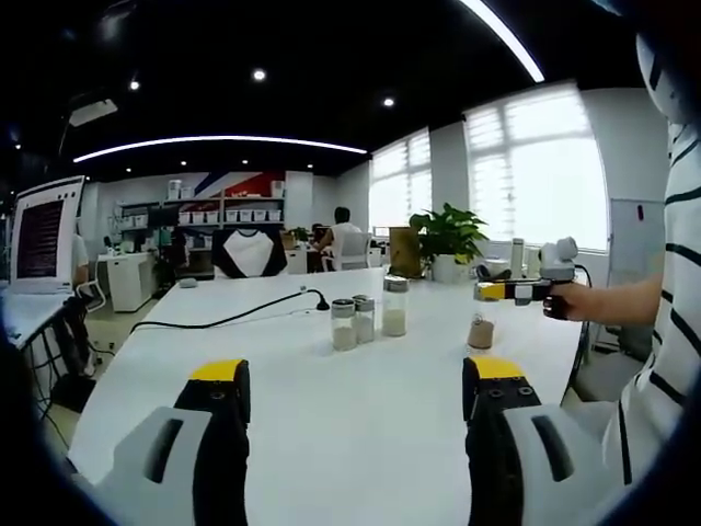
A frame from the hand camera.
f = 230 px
Depth reading at the spot at pixel <202, 206>?
~4.13 m

Depth reading at the spot at pixel <214, 244>?
~1.08 m

Depth reading at the spot at pixel <184, 186>?
~3.82 m

